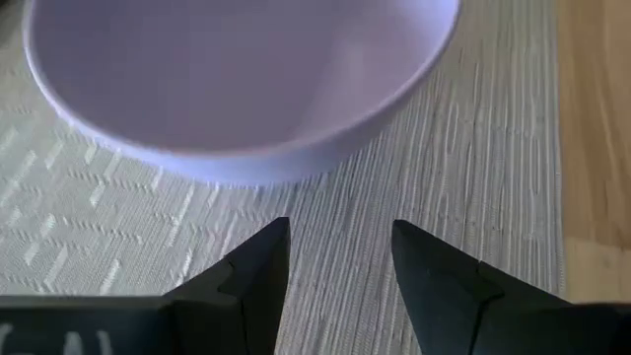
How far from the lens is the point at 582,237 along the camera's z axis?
0.443ft

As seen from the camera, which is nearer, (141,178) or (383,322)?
(383,322)

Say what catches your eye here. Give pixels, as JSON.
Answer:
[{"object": "lavender bowl", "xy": [238, 90]}]

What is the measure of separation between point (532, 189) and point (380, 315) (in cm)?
9.0

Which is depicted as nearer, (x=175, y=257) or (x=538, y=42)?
(x=175, y=257)

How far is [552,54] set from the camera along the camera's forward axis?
17.3 centimetres

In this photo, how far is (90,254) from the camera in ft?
0.468

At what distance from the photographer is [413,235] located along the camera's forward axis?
9.2cm

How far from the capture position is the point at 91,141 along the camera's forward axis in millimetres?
166

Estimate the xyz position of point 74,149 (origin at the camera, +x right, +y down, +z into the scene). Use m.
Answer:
(-0.127, -0.016, 0.165)

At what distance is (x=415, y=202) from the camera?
145 millimetres

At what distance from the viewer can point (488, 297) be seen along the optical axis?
59 mm

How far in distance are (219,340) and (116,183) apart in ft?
0.454

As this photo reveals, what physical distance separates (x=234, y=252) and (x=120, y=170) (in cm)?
11.5

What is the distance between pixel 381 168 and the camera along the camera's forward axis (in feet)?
0.499

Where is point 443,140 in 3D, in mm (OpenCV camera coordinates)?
(61, -19, 156)

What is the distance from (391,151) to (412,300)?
8.2cm
